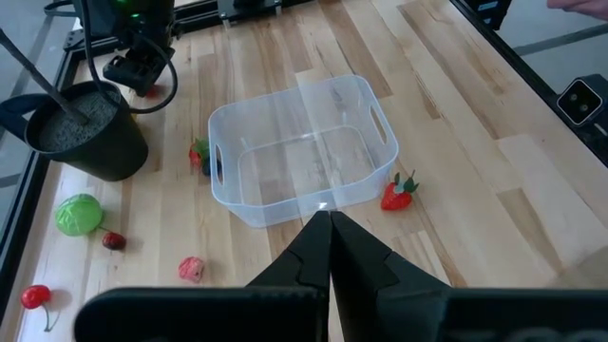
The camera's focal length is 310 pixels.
left or right from the jaws to the black pot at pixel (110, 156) ... left
left or right from the jaws to the strawberry at pixel (400, 190) ... right
left or right from the jaws to the small red fruit at pixel (115, 241) ... left
tool tip to the black pot along axis ... 27.2 centimetres
forward distance from the fingertips along the approach axis to the strawberry at pixel (400, 190) ... 22.8 centimetres
vertical error from the gripper axis to the small red fruit at pixel (115, 241), wrist view ... down: 14.4 centimetres
approach-axis distance from fingertips to the small red fruit at pixel (115, 241) ... 21.7 centimetres
